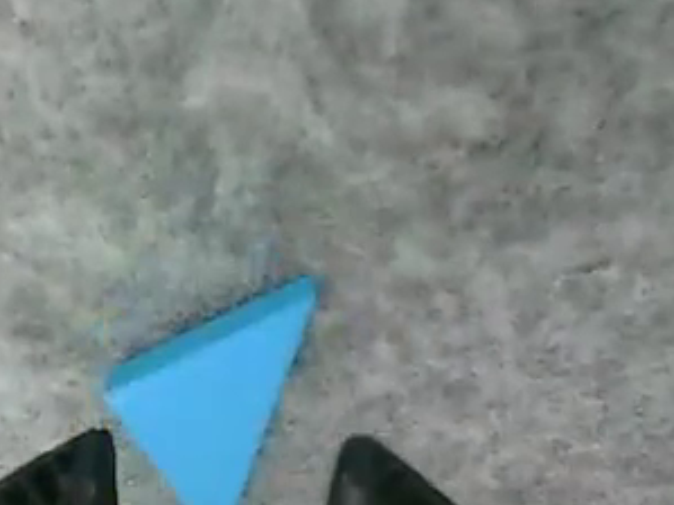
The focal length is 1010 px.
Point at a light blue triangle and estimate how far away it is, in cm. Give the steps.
Pixel: (199, 397)
Edge pixels: (131, 361), (272, 414)
Apparent size = sqrt((272 - 131)^2 + (414 - 361)^2) = 151 px
Physical size ≈ 2.2 cm
Distance from the camera = focal length * physical size / apparent size = 1010 * 2.2 / 151 = 14.7 cm
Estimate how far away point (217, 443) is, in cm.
15.1
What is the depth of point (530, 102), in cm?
13.3
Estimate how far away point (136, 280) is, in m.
0.148
